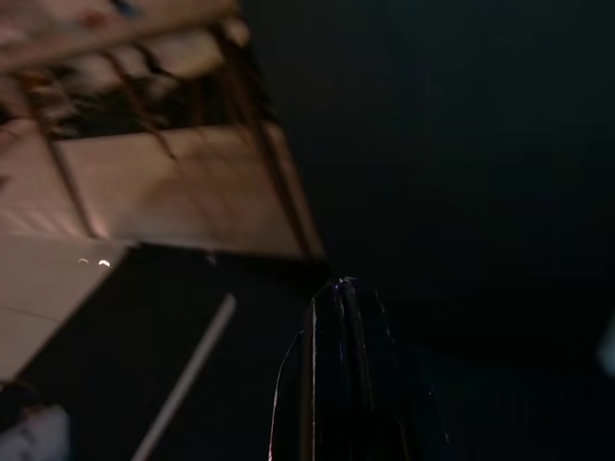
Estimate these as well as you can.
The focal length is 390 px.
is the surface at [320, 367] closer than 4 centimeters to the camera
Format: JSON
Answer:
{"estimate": false}
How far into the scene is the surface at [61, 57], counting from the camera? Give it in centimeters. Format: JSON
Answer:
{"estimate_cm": 102.5}
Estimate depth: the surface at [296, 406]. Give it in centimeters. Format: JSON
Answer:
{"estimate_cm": 6.9}
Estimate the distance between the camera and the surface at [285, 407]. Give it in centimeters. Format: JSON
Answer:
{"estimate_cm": 7.0}
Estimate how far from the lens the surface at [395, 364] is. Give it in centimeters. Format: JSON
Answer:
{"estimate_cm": 7.7}
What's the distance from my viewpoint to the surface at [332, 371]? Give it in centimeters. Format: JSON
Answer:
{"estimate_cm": 7.6}
